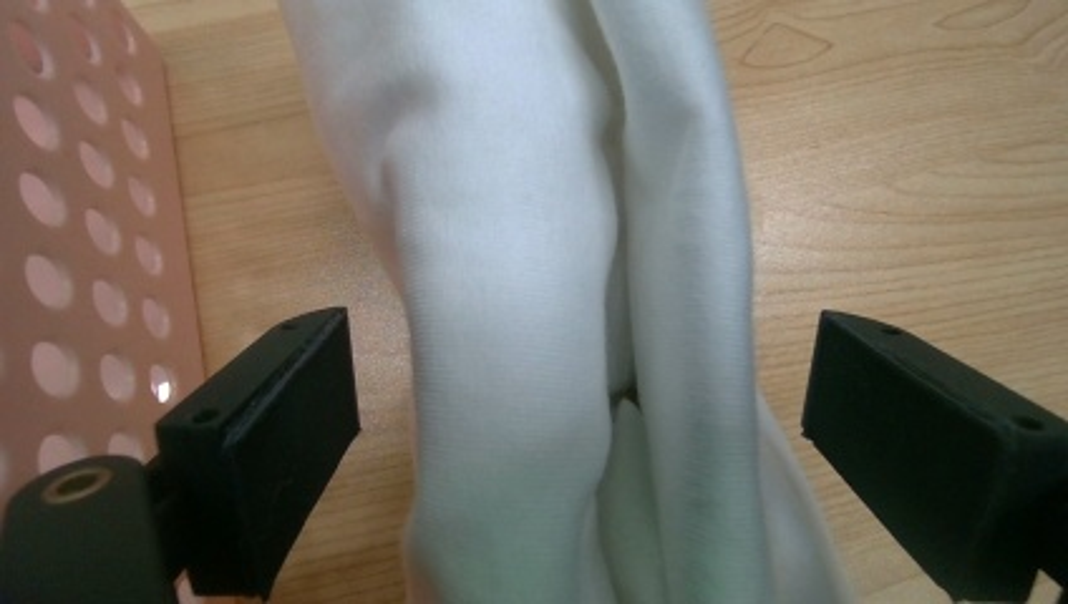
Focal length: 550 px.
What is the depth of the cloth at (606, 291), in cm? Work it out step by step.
True size ≈ 4.2 cm
Endpoints: (411, 334), (751, 261)
Size in the image = √((751 − 411)² + (334 − 261)²) = 348 px
Depth = focal length × true size ÷ size in the image = 550 × 4.2 ÷ 348 = 6.6 cm
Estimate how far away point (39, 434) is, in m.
0.080
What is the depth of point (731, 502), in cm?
6.1
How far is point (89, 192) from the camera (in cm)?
10.6
